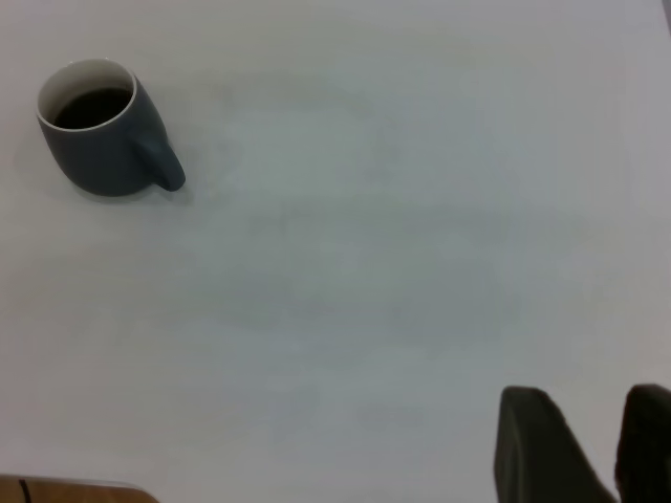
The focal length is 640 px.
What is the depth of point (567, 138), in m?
0.681
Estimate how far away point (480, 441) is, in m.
0.526
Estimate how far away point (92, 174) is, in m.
0.580
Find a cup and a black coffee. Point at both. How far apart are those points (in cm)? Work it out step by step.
Cup: pixel (103, 141), depth ≈ 54.5 cm
Black coffee: pixel (94, 107), depth ≈ 59.5 cm
Offset across the image ≈ 4.8 cm
Depth offset = 59.5 - 54.5 = 5.0 cm
Distance = √(offset across the image² + depth offset²) = √(4.8² + 5.0²) = 6.9 cm
